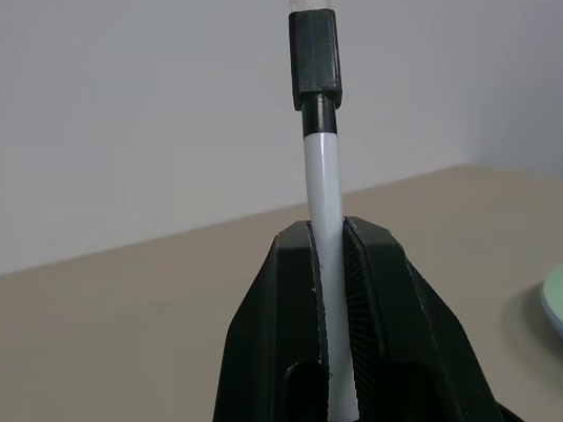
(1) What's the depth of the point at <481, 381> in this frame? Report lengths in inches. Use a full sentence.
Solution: The point at <481, 381> has a depth from the camera of 2.3 inches.
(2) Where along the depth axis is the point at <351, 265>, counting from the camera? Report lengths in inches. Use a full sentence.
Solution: Along the camera's viewing axis, the point at <351, 265> is 3.2 inches out.
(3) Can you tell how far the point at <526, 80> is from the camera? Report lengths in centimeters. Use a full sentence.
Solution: In camera coordinates, the point at <526, 80> has a depth of 77.8 centimeters.
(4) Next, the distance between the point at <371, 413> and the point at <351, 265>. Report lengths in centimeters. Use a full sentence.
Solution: A string stretched from the point at <371, 413> to the point at <351, 265> would measure 2.6 centimeters.
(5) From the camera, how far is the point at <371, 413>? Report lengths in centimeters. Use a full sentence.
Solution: Along the camera's viewing axis, the point at <371, 413> is 6.6 centimeters out.
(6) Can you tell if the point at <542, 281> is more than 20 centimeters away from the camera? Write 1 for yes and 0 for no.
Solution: 1
